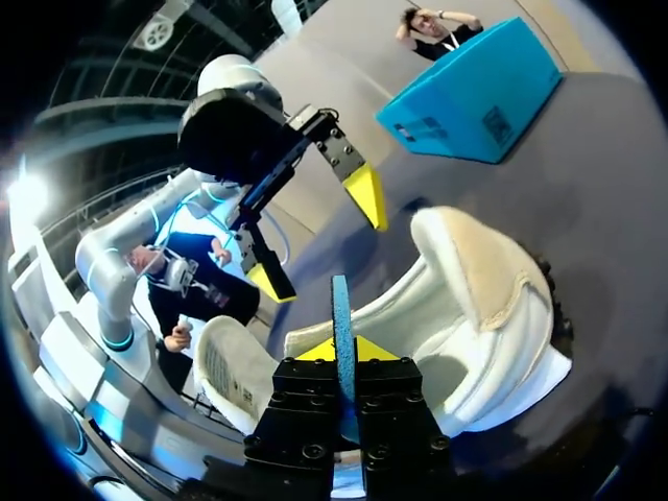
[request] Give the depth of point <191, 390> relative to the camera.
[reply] around 161.7 centimeters
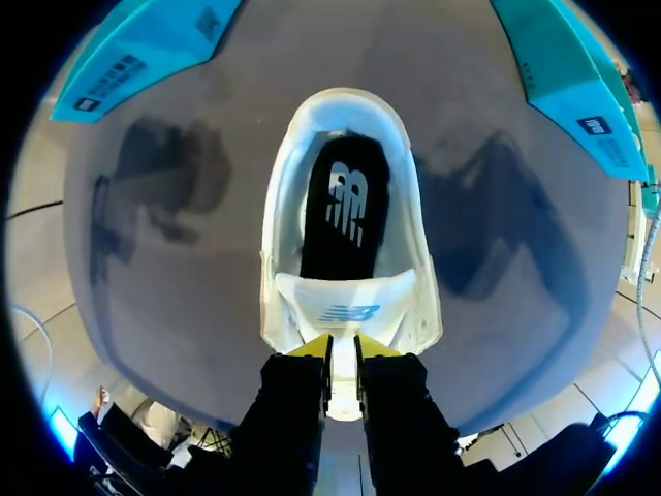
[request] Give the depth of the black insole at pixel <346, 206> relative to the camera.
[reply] around 15.1 centimeters
